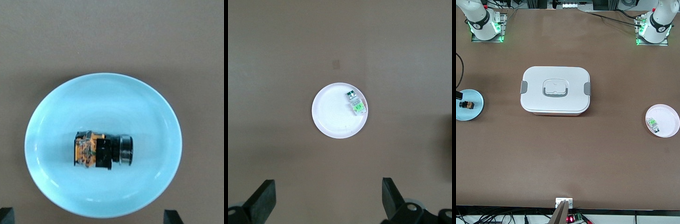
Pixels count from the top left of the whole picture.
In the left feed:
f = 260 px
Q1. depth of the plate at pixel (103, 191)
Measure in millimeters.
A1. About 326 millimeters.

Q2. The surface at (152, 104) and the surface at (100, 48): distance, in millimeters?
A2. About 88 millimeters.

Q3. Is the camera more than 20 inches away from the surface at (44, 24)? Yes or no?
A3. No.

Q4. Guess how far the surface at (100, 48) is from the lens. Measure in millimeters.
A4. About 283 millimeters.

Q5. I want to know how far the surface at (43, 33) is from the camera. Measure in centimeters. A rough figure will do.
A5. About 27 centimeters.

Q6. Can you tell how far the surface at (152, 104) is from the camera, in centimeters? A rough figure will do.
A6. About 30 centimeters.

